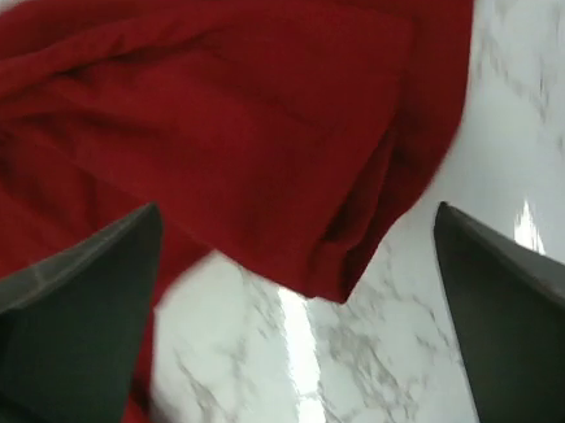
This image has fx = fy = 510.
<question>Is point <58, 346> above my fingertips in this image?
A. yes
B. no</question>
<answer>B.</answer>
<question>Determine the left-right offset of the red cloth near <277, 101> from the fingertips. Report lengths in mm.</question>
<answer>11 mm to the left</answer>
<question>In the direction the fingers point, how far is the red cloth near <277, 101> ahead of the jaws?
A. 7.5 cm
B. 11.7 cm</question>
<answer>B.</answer>
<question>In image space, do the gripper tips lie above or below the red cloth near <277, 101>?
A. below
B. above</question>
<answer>A.</answer>
